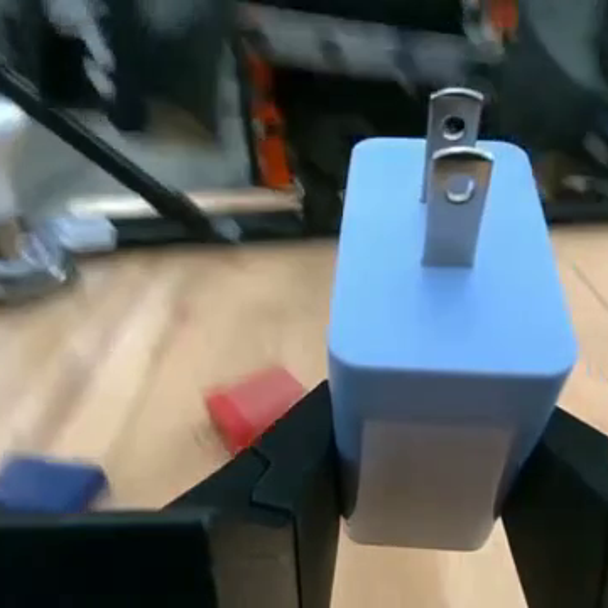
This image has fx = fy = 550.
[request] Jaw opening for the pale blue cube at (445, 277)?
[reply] I'd estimate 0.029 meters.
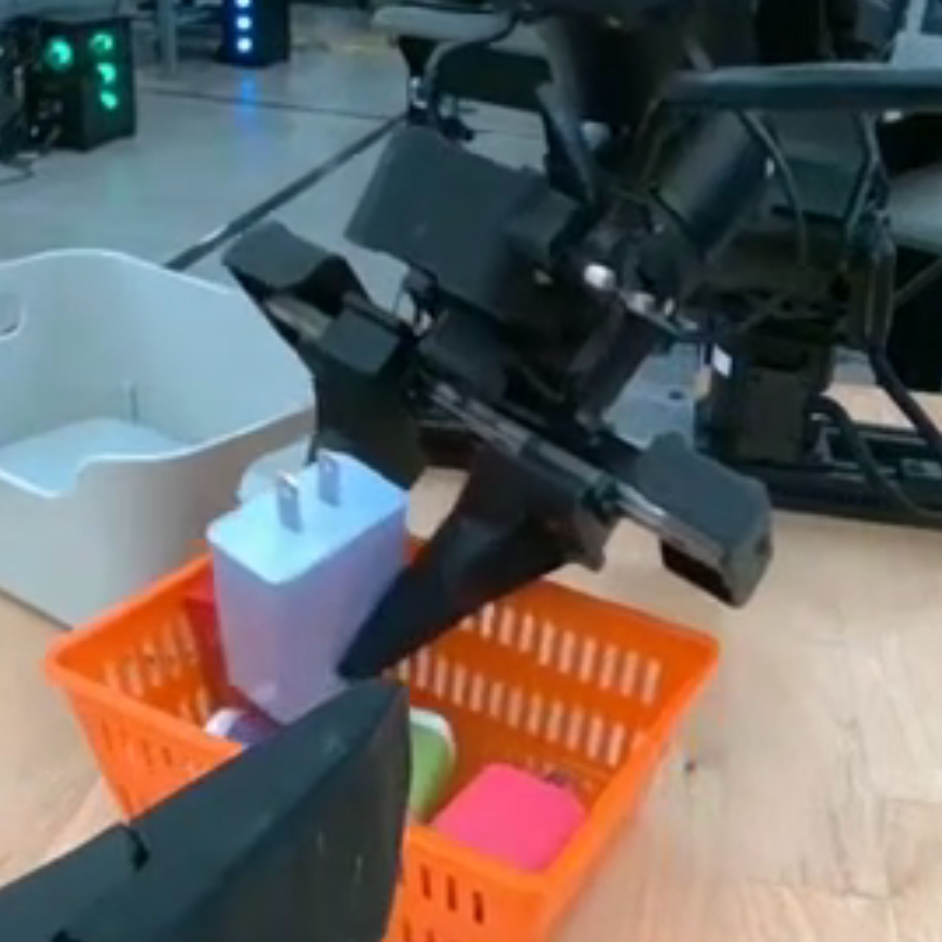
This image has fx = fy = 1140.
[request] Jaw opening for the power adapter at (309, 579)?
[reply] I'd estimate 0.046 meters.
